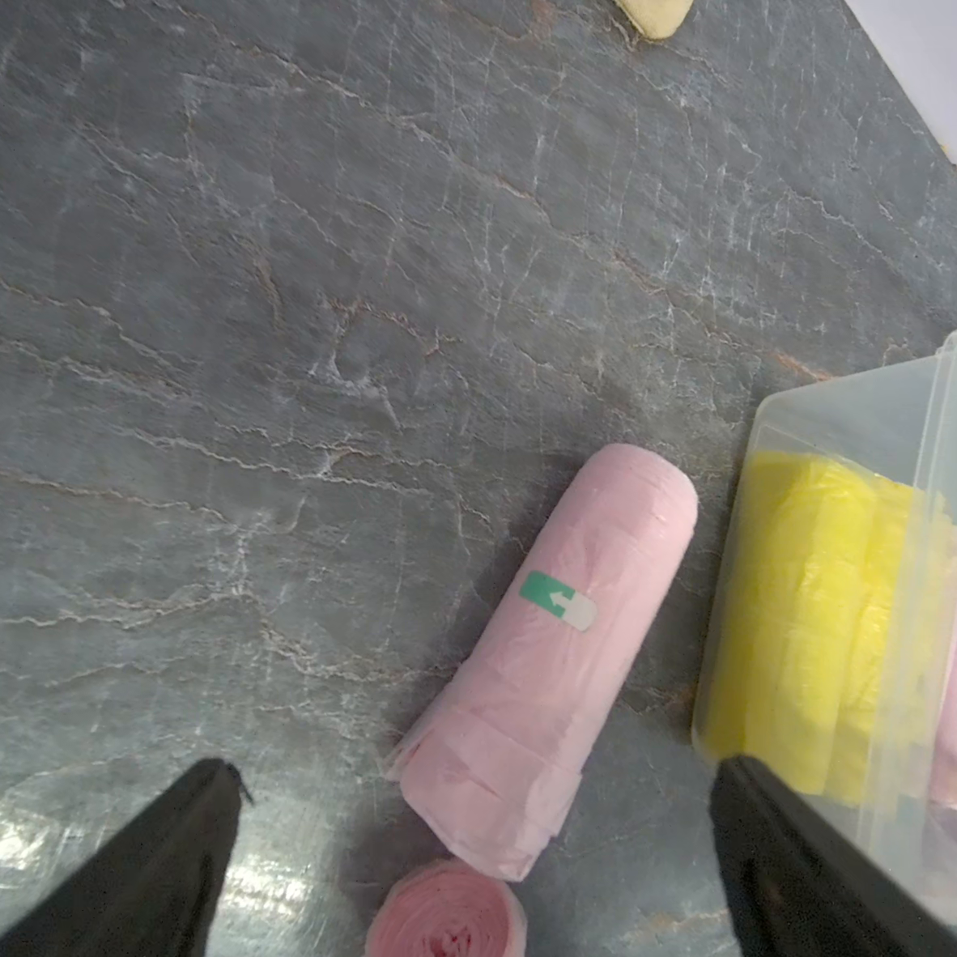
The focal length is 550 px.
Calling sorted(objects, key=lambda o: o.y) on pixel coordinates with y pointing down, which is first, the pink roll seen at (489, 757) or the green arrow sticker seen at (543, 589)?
the green arrow sticker

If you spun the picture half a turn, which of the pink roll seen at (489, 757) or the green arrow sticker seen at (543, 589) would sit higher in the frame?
the pink roll

